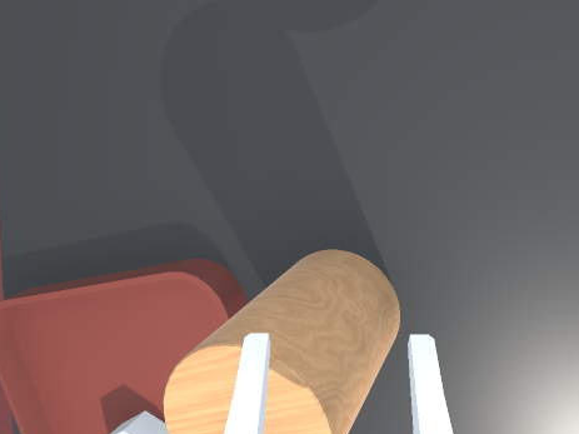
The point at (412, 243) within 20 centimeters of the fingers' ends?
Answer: Yes
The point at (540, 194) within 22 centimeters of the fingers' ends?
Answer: Yes
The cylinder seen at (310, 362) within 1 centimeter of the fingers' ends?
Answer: No
